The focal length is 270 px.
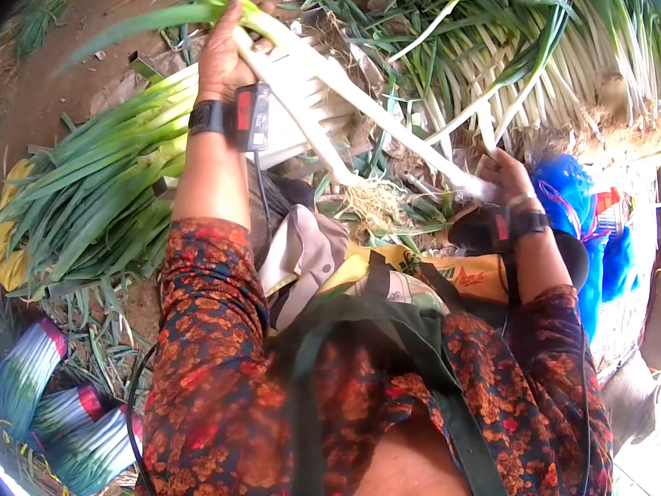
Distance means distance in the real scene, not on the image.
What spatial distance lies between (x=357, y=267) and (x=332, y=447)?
10.82 inches

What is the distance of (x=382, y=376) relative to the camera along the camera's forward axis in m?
0.211

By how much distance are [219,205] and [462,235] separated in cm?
60.7

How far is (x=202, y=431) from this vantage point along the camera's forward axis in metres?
0.122

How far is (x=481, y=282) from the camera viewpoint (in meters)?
0.403

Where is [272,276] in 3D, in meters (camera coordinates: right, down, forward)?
(-0.075, 0.036, 0.341)

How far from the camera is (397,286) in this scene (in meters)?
0.381

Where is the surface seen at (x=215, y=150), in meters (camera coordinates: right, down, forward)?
(-0.117, -0.099, 0.247)

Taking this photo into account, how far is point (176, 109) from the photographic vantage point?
38.5cm

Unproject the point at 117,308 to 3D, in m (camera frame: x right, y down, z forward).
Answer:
(-0.582, 0.158, 0.560)

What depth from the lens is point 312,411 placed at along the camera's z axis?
172mm

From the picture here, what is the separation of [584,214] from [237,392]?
2.961 feet

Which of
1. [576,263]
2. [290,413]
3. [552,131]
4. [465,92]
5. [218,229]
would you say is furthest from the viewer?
[465,92]

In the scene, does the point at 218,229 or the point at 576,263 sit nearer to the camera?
the point at 218,229

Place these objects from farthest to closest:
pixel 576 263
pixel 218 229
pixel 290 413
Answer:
pixel 576 263 → pixel 218 229 → pixel 290 413

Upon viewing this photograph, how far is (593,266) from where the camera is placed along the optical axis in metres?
0.533

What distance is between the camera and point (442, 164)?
352mm

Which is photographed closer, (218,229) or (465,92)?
(218,229)

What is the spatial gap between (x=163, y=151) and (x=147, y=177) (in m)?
0.050

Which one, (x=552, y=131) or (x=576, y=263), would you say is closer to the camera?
(x=576, y=263)

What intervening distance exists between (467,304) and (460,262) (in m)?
0.135

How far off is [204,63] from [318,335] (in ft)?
0.966

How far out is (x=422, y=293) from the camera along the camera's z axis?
1.191 ft
